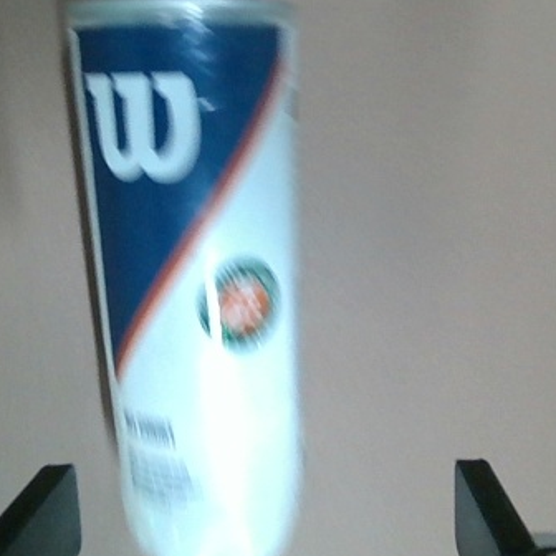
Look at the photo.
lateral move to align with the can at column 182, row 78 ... Left by 0.027 m.
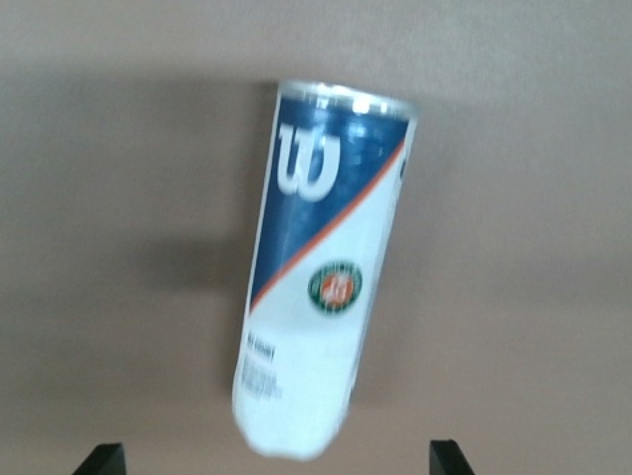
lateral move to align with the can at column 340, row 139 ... Right by 0.025 m.
